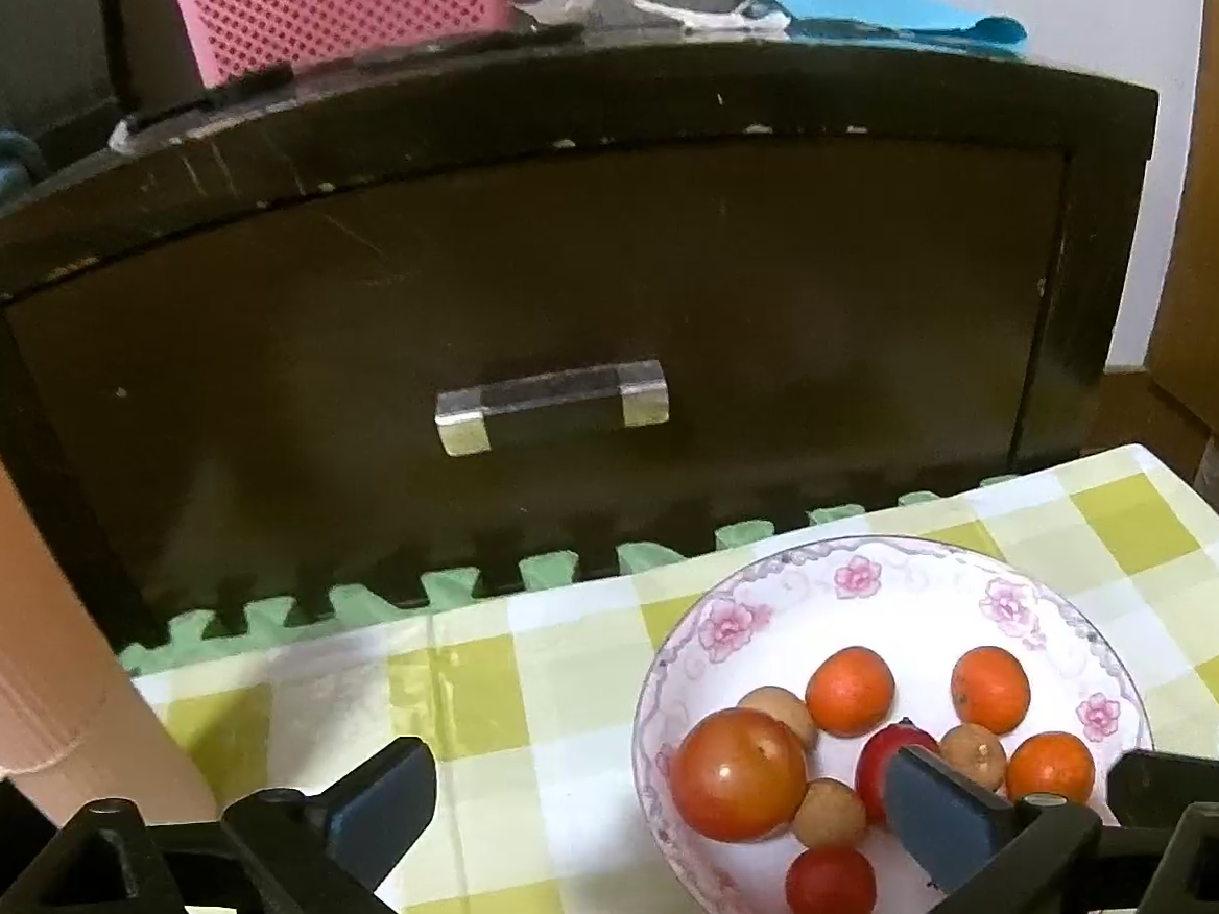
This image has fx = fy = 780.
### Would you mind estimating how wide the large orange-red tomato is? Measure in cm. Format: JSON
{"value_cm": 4.2}

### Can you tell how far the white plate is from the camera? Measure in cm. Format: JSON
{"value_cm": 31.1}

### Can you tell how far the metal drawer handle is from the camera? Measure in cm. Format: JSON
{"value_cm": 29.4}

